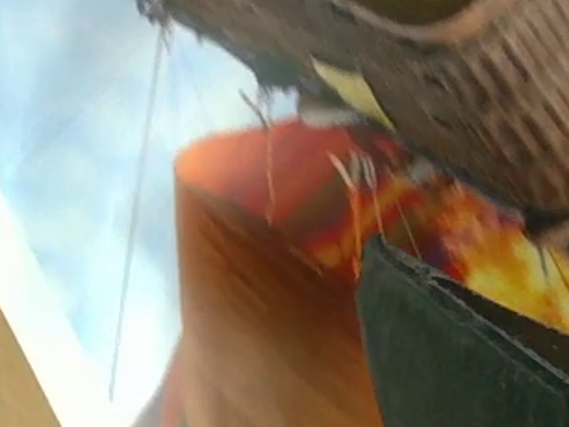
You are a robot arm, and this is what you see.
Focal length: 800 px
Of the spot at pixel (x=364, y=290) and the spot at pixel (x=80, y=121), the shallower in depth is the spot at pixel (x=364, y=290).
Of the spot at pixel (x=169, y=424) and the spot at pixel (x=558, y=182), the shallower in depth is the spot at pixel (x=558, y=182).
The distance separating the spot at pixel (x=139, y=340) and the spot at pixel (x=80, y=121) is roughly 2.1 inches.
